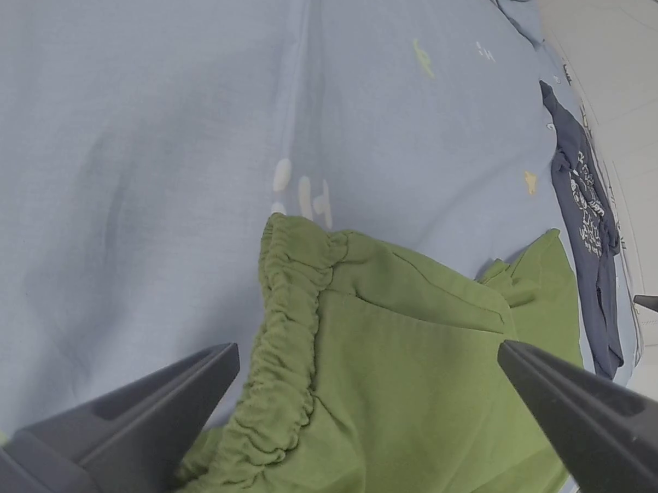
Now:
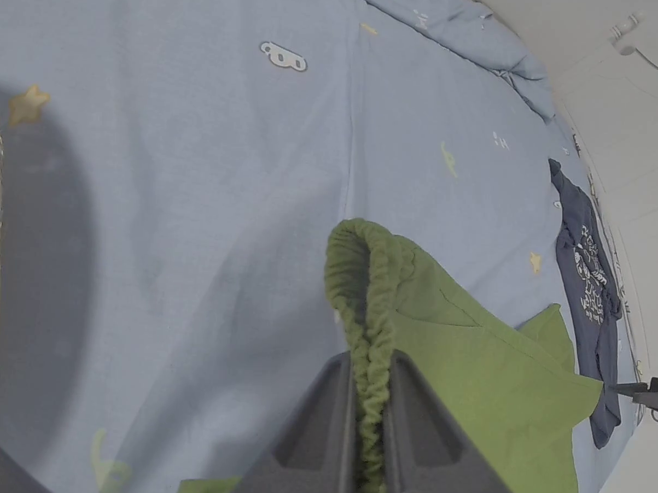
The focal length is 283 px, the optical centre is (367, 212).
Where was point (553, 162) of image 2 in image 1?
[544, 85]
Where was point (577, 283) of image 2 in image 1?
[575, 212]
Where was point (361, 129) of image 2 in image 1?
[309, 14]
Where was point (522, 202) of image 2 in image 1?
[512, 116]
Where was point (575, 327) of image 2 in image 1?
[575, 257]
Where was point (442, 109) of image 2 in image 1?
[415, 9]
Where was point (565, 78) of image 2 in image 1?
[554, 7]
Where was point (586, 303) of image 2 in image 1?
[584, 234]
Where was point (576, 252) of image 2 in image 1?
[572, 179]
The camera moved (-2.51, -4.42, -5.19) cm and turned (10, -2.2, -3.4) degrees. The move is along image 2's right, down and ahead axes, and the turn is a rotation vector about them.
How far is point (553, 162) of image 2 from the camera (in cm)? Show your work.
In image 1: (544, 85)
Lens distortion: too large to triangulate
Depth by eye ≈ 61.3 cm
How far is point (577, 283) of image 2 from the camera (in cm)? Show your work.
In image 1: (575, 212)
Lens distortion: too large to triangulate
Depth by eye ≈ 47.0 cm
